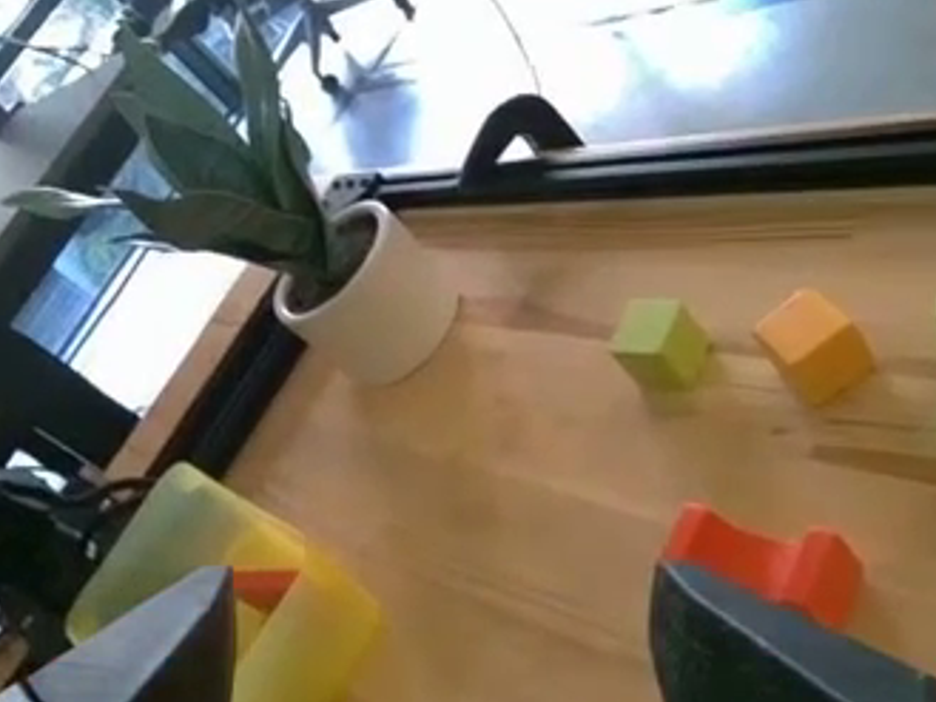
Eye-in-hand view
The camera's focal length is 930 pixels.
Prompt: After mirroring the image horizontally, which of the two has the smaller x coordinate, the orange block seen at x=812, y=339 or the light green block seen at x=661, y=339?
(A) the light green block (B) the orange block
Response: B

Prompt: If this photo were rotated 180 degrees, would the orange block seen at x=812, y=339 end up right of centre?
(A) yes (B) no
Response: B

